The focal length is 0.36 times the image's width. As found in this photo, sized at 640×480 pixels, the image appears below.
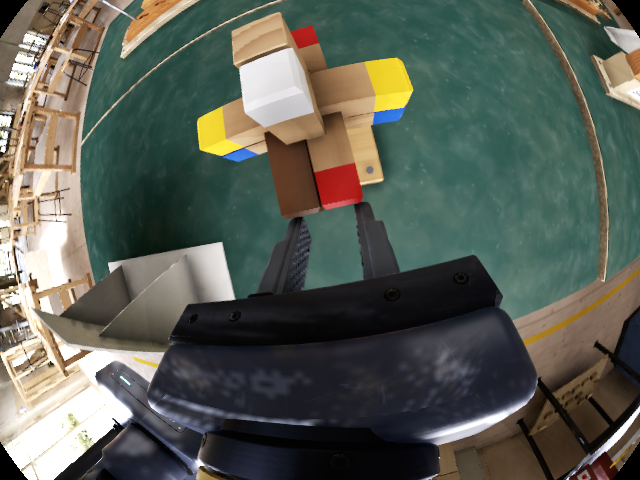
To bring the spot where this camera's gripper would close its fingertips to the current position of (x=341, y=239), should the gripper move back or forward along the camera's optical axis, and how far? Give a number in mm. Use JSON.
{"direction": "forward", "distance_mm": 146}

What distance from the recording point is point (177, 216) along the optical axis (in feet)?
1.14

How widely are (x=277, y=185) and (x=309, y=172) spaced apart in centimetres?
2.2

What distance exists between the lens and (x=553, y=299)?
24.5 centimetres

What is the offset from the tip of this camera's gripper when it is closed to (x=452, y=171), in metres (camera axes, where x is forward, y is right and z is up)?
(0.105, 0.169, 0.080)

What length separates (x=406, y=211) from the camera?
0.28 meters

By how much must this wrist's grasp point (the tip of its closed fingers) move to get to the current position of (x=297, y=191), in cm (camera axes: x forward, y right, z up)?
(-1.6, -2.2, 1.8)

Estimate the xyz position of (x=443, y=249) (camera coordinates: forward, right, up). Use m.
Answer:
(0.278, 0.167, -0.013)

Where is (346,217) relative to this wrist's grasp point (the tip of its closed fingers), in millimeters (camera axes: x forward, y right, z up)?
(140, 26, 17)

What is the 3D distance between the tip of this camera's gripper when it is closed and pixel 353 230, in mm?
146

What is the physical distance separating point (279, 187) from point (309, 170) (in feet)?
0.07

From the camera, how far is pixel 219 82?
29.9cm

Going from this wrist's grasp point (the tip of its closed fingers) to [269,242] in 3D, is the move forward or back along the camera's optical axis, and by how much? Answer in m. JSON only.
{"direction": "forward", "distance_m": 0.165}

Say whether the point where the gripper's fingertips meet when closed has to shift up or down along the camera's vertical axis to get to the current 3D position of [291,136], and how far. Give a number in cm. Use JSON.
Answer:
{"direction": "up", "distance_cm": 4.8}

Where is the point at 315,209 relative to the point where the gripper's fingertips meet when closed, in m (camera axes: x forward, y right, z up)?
(-0.015, -0.011, 0.007)

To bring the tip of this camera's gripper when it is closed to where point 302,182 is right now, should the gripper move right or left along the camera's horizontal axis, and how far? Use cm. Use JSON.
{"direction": "left", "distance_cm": 1.9}

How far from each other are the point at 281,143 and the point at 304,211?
4.7 cm

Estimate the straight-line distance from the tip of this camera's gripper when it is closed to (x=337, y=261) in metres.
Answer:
0.16

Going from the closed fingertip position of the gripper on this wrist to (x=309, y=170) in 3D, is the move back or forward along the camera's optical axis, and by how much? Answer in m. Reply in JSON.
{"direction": "back", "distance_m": 0.020}

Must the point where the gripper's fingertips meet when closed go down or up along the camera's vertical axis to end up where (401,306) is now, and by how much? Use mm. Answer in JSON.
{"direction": "down", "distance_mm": 29}
